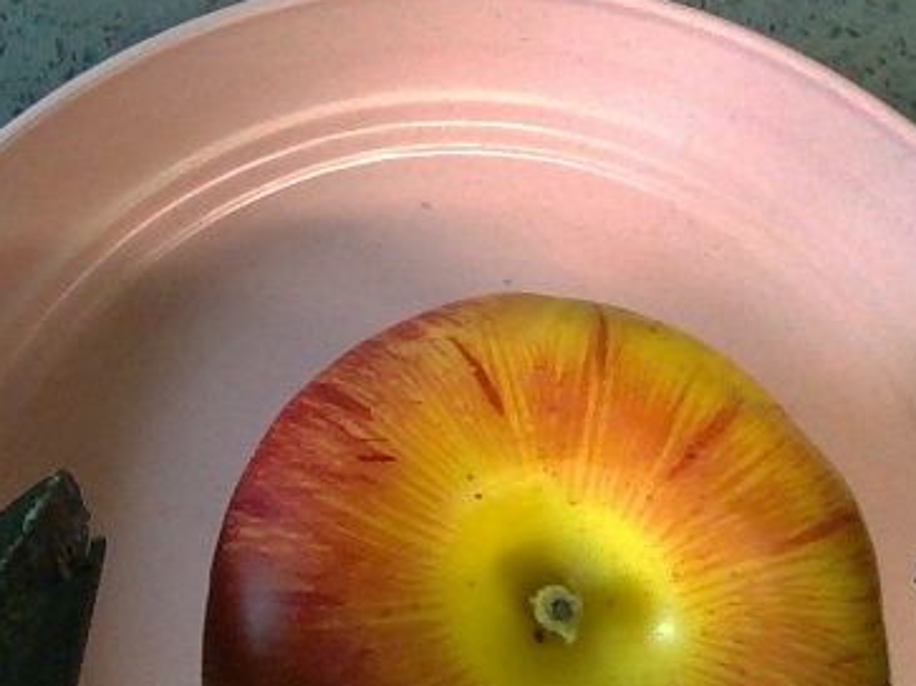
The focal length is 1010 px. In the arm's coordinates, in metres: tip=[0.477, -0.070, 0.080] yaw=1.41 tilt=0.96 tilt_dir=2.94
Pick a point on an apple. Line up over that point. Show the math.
Apple: pixel (543, 606)
Where the gripper would land: (488, 486)
Error right in the picture: about 0.003 m
Error up in the picture: about -0.013 m
Picture right, in the arm's axes = (cos(yaw), sin(yaw)) = (cos(1.41), sin(1.41)) = (0.160, 0.987)
Picture up, in the arm's axes = (-sin(yaw), cos(yaw)) = (-0.987, 0.160)
Move = error right * picture right + error up * picture up = 0.003 * (0.160, 0.987) + (-0.013) * (-0.987, 0.160) = (0.013, 0.001) m
New position = tip + move = (0.477, -0.070) + (0.013, 0.001) = (0.490, -0.069) m
Length of the move = sqrt(0.013^2 + 0.001^2) = 0.013 m
Lined up already (within 0.02 m)? 0.013 < 0.02, so yes
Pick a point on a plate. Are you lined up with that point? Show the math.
Plate: pixel (314, 165)
Where the gripper would land: (488, 486)
Error right in the picture: about -0.021 m
Error up in the picture: about 0.063 m
Picture right, in the arm's axes = (cos(yaw), sin(yaw)) = (cos(1.41), sin(1.41)) = (0.160, 0.987)
Picture up, in the arm's axes = (-sin(yaw), cos(yaw)) = (-0.987, 0.160)
Move = error right * picture right + error up * picture up = -0.021 * (0.160, 0.987) + 0.063 * (-0.987, 0.160) = (-0.066, -0.011) m
New position = tip + move = (0.477, -0.070) + (-0.066, -0.011) = (0.411, -0.081) m
Length of the move = sqrt((-0.066)^2 + (-0.011)^2) = 0.067 m
Lined up (within 0.02 m)? 0.067 >= 0.02, so no
